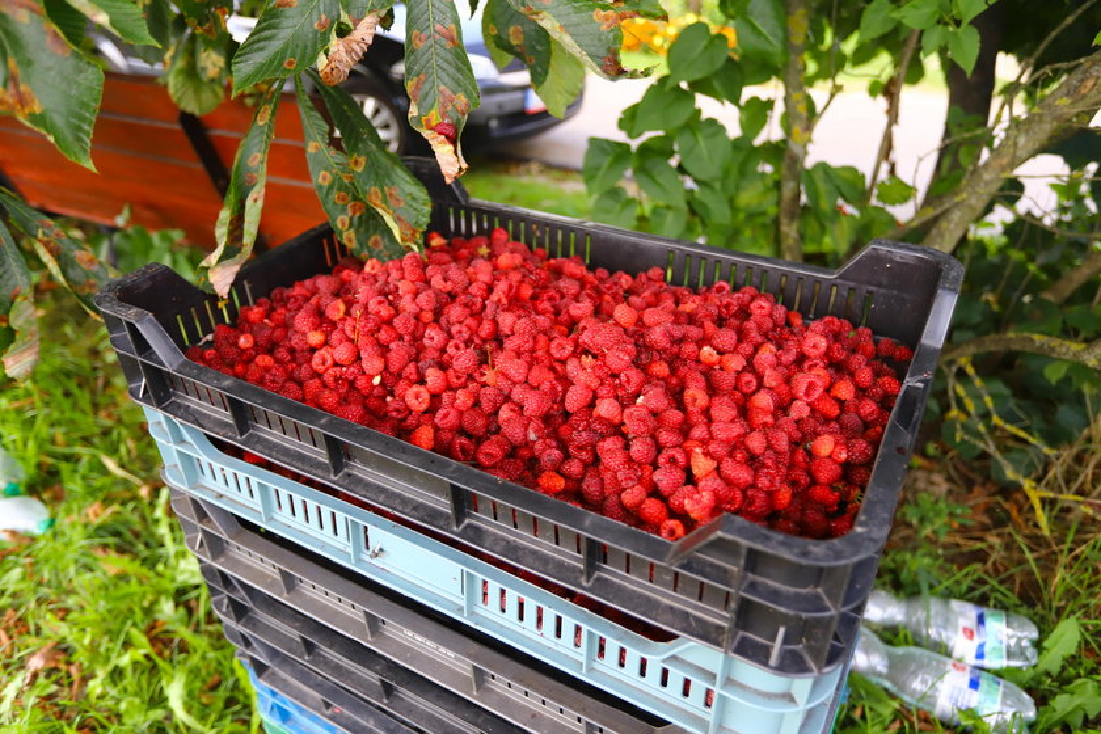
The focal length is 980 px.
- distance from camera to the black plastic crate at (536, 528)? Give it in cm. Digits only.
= 59.7
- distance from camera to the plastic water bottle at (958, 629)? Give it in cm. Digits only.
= 100.7
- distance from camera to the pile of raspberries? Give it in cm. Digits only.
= 70.5
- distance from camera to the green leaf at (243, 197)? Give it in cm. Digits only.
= 77.0
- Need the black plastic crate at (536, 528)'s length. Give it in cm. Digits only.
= 50.9
